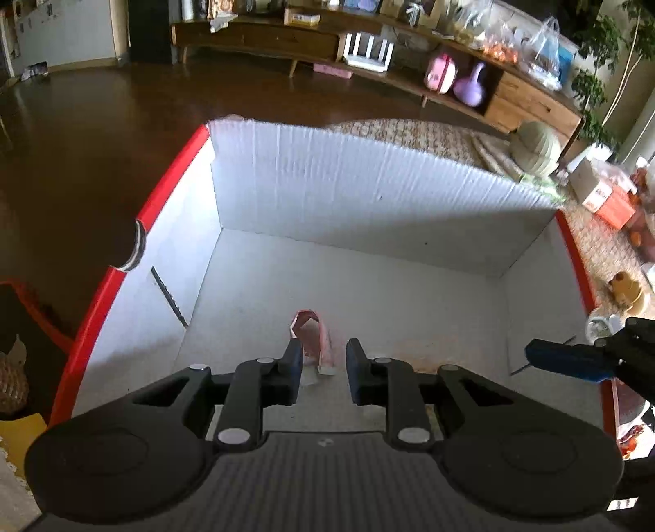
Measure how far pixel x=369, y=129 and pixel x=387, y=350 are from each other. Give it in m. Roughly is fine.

0.30

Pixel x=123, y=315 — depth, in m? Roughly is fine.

0.12

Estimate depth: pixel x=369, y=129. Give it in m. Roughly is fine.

0.39

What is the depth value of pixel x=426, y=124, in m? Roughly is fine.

0.43

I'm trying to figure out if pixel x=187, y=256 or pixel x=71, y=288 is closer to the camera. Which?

pixel x=187, y=256

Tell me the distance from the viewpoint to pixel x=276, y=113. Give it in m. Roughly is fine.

1.29

